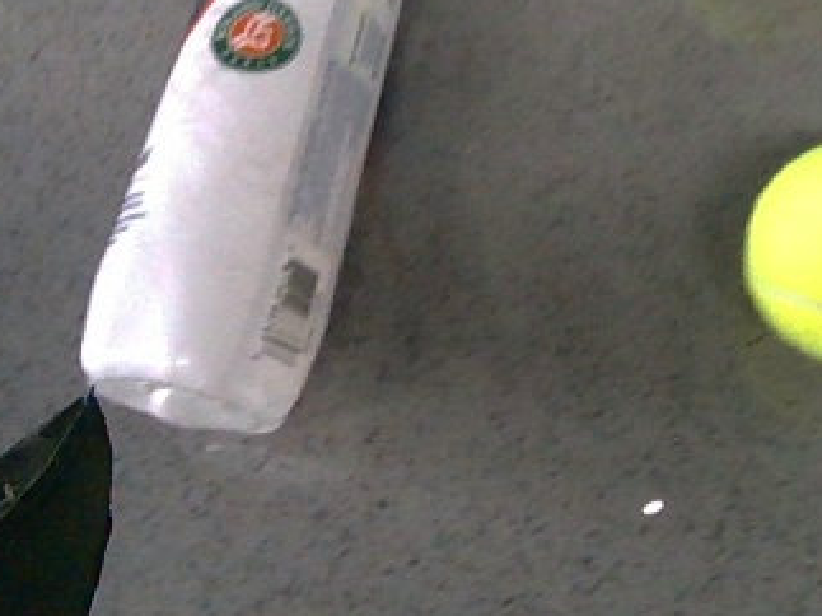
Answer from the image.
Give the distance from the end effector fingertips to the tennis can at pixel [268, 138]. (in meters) The tennis can at pixel [268, 138] is 0.232m away.
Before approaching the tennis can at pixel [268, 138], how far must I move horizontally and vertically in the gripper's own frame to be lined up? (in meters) You'd move 0.060m to the left and 0.072m down.
